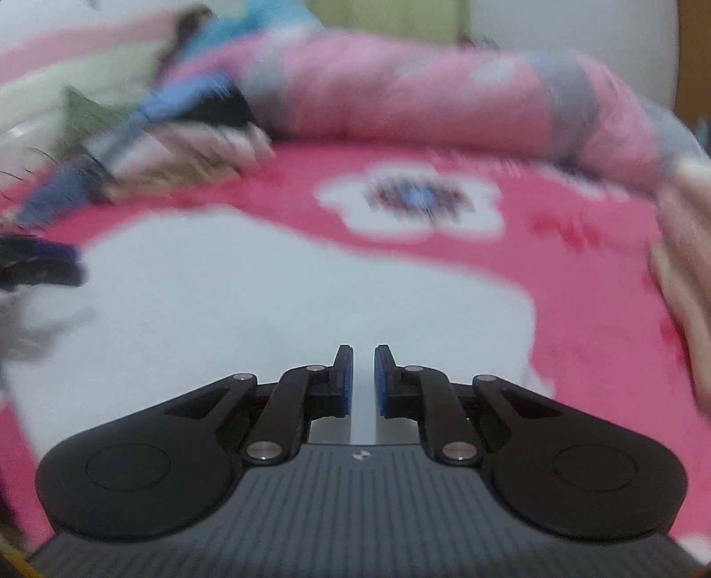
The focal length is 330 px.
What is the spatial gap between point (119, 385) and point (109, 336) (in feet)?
0.175

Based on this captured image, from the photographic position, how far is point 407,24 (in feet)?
5.303

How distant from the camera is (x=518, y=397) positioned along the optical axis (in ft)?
0.240

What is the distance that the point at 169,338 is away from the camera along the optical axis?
194mm

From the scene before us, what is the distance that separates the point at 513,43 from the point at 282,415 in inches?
101.23

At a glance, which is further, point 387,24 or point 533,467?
point 387,24

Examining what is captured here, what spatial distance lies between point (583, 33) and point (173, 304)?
8.927 feet

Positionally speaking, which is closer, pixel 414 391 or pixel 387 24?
pixel 414 391

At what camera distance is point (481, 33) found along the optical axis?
1.749 metres

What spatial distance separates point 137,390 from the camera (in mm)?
161

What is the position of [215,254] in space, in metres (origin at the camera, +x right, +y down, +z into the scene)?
(-0.129, -0.019, 0.276)

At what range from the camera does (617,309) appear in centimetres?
20.6

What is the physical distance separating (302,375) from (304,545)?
61mm

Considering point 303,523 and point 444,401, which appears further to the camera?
point 444,401

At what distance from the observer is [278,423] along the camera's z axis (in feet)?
0.214

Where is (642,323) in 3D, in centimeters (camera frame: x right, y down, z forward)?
(23.0, 4.0, 19.6)

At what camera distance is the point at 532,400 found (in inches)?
2.79

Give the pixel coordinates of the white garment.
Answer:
[266, 303]
